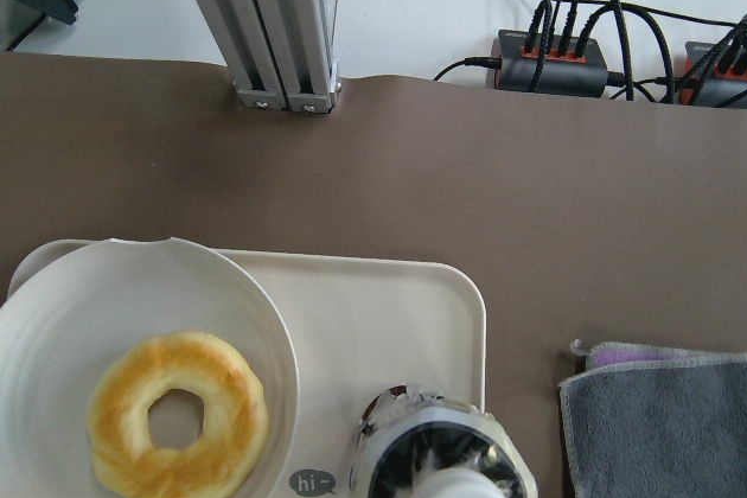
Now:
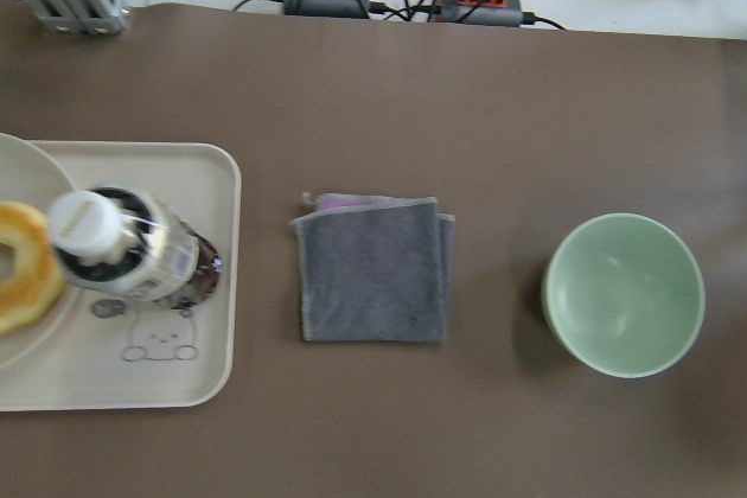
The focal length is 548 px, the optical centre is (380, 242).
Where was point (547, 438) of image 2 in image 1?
out of view
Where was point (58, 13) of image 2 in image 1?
[263, 86]
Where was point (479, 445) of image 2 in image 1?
out of view
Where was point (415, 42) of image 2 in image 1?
[708, 134]
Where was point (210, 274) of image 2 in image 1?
hidden
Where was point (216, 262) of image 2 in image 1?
hidden
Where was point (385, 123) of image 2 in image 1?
[673, 243]
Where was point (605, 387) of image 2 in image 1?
out of view
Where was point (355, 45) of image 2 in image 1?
[628, 136]
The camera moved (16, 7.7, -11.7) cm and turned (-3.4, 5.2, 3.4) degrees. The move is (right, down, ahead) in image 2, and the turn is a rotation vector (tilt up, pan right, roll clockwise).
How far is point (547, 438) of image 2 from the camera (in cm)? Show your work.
Same point in image 1: out of view, so can't triangulate
Depth ≈ 47.7 cm
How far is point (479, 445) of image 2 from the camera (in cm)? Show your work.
Same point in image 1: out of view, so can't triangulate
Depth ≈ 47.0 cm
